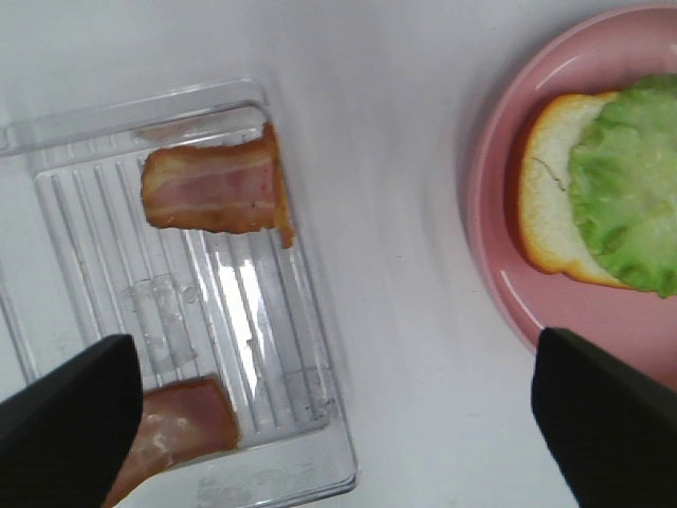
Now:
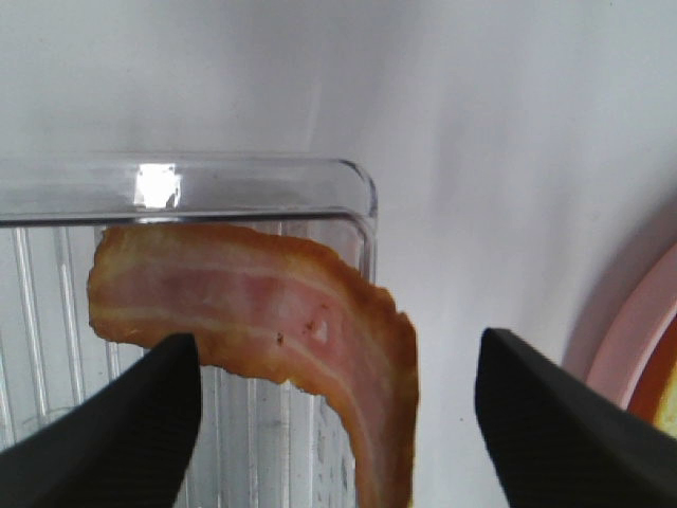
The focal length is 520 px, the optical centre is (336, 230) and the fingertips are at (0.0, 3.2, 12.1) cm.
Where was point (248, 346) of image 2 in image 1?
[236, 214]
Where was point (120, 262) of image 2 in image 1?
[156, 181]
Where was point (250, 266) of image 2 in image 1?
[227, 167]
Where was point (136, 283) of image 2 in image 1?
[167, 191]
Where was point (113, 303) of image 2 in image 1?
[157, 206]
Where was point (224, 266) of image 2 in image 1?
[213, 171]
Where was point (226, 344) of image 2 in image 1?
[224, 216]
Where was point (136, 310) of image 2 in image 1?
[170, 207]
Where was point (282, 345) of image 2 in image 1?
[255, 207]
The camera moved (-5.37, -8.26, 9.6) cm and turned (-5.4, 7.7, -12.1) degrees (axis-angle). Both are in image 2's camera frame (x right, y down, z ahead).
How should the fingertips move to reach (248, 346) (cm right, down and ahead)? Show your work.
Match in image 1: (236, 214)
Lens distortion: small
With the camera's turn undone = (236, 214) rotated by (5.4, -7.7, 12.1) degrees = (172, 134)
Shift in y = 134 - 346 = -212 px
Pixels from centre = 134 - 230 = -96 px
Depth = (focal length * move down - pixels from centre * move ahead) / shift = (520 * (-8.26) - (-96) * 9.6) / (-212) = (-4295.2 - (-921.6)) / (-212) = -3373.6 / (-212) = 15.9 cm
Right of the camera = (x - centre x) * depth / focal length = (248 - 336) * 15.9 / 520 = -2.7 cm
Down from the camera = (y - centre y) * depth / focal length = (346 - 230) * 15.9 / 520 = 3.5 cm
Offset = (right, down, depth) - fingertips = (-2.7, 3.5, 15.9) - (0.0, 3.2, 12.1) = (-2.7, 0.3, 3.8) cm
Would closing now pinch that exact spot? no
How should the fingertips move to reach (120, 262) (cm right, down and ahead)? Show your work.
Match in image 1: (156, 181)
Lens distortion: small
With the camera's turn undone = (156, 181) rotated by (5.4, -7.7, 12.1) degrees = (91, 80)
Shift in y = 80 - 262 = -182 px
Pixels from centre = 80 - 230 = -150 px
Depth = (focal length * move down - pixels from centre * move ahead) / shift = (520 * (-8.26) - (-150) * 9.6) / (-182) = (-4295.2 - (-1440)) / (-182) = -2855.2 / (-182) = 15.7 cm
Right of the camera = (x - centre x) * depth / focal length = (120 - 336) * 15.7 / 520 = -6.5 cm
Down from the camera = (y - centre y) * depth / focal length = (262 - 230) * 15.7 / 520 = 1.0 cm
Offset = (right, down, depth) - fingertips = (-6.5, 1.0, 15.7) - (0.0, 3.2, 12.1) = (-6.5, -2.2, 3.6) cm
Would closing now pinch that exact spot? no
